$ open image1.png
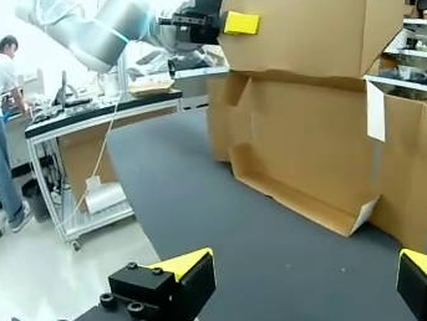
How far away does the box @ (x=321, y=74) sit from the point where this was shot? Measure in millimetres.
202
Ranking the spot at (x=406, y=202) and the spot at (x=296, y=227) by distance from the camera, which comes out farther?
spot at (x=296, y=227)
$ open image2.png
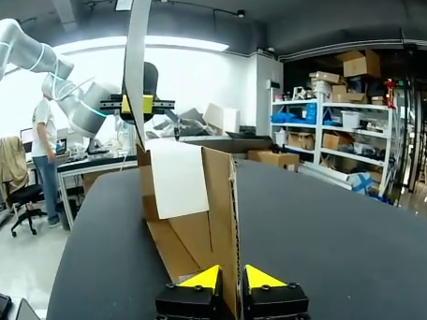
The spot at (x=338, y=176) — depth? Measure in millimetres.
2128
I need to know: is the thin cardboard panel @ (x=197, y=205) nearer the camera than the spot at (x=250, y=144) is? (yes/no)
yes
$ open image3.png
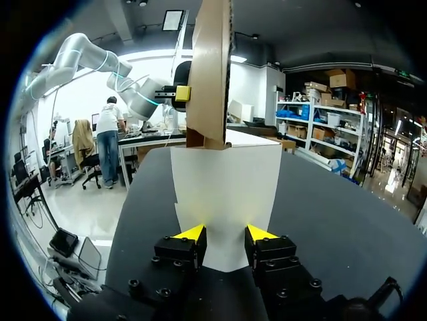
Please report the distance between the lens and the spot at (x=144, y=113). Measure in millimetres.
399
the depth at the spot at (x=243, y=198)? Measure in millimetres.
94
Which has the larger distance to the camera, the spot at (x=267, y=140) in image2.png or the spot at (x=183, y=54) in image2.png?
spot at (x=183, y=54) in image2.png
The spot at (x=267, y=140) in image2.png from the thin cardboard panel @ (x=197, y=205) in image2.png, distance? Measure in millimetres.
2422
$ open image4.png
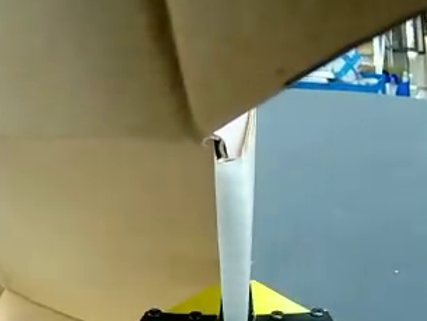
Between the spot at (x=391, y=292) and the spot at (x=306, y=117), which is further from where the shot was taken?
spot at (x=306, y=117)
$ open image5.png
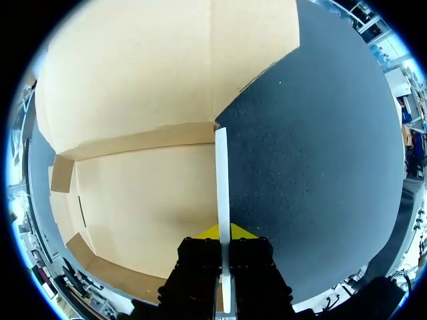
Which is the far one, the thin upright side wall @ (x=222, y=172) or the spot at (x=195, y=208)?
spot at (x=195, y=208)
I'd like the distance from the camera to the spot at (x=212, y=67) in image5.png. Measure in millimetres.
101
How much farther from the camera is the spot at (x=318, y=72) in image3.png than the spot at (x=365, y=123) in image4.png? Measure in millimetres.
1834
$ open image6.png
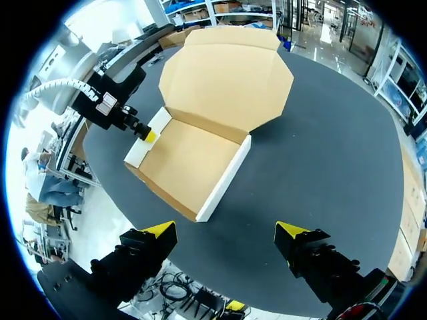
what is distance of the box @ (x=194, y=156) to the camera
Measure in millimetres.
245
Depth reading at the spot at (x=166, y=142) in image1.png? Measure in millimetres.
568
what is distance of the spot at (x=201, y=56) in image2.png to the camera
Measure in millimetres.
3341
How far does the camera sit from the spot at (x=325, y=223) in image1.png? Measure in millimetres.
252
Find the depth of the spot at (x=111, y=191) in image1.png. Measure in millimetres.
1595
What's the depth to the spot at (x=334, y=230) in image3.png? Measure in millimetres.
178
